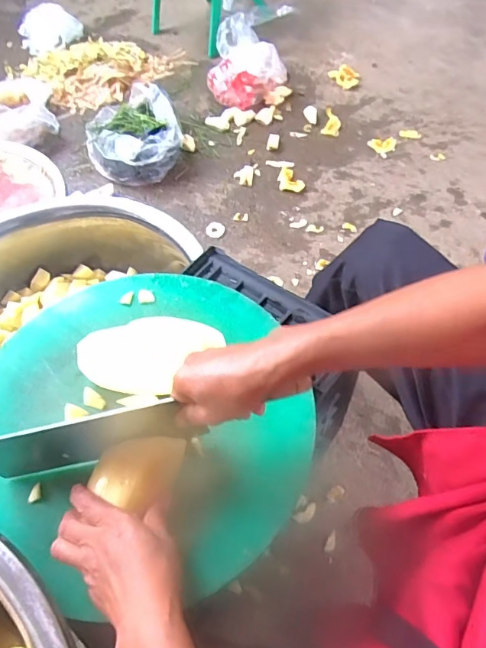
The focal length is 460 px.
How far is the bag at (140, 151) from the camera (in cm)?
137.9
